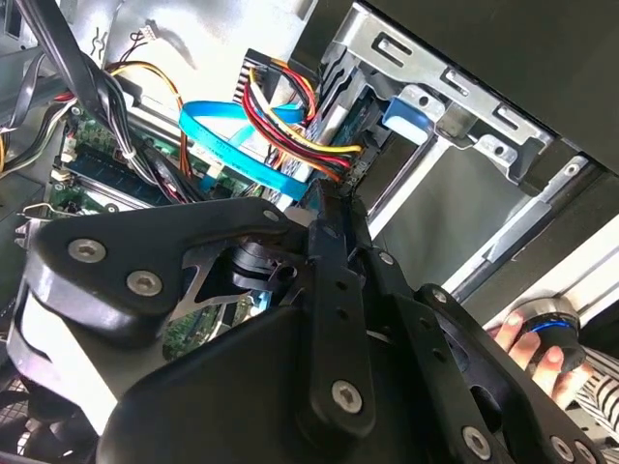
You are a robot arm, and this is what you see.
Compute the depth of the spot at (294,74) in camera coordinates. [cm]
17.6 cm
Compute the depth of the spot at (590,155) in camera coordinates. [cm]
12.7 cm
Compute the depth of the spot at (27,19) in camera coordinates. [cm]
15.1 cm
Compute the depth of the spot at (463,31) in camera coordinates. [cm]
10.7 cm
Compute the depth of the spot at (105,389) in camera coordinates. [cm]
6.0 cm
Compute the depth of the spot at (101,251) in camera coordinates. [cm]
7.1 cm
